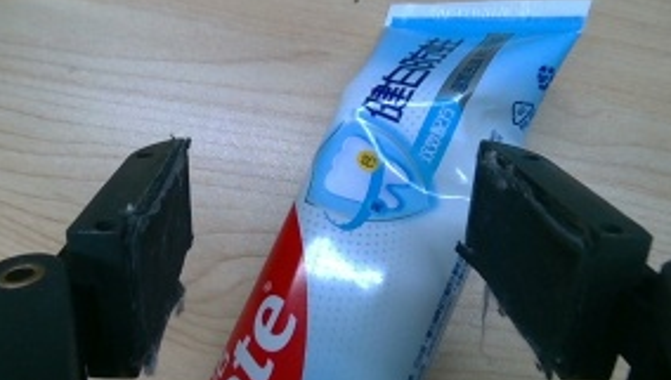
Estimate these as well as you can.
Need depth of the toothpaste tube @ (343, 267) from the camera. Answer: The distance between the lens and the toothpaste tube @ (343, 267) is 11.3cm.
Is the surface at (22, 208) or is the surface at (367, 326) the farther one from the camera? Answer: Of the surface at (22, 208) and the surface at (367, 326), the one sitting further away is the surface at (22, 208).
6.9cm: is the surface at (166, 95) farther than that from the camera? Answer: yes
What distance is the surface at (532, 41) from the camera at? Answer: In camera coordinates, the surface at (532, 41) has a depth of 13.7cm.
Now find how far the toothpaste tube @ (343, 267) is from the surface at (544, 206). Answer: The real-world distance between the surface at (544, 206) and the toothpaste tube @ (343, 267) is approximately 4.7cm.
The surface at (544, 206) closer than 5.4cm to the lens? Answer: no
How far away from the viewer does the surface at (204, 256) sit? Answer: Relative to the camera, the surface at (204, 256) sits at a depth of 14.3cm.
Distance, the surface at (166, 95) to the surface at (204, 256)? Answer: A string stretched from the surface at (166, 95) to the surface at (204, 256) would measure 5.3cm.
